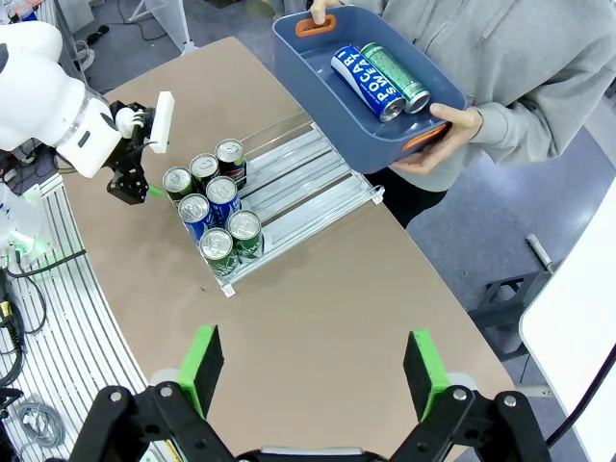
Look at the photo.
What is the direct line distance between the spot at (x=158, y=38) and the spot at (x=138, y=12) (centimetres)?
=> 48.7
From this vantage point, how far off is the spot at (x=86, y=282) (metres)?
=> 0.733
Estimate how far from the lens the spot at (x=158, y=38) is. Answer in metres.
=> 2.055
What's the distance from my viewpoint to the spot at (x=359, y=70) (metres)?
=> 0.501
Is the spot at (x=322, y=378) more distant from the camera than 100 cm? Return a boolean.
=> false
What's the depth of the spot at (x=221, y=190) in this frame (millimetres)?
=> 551
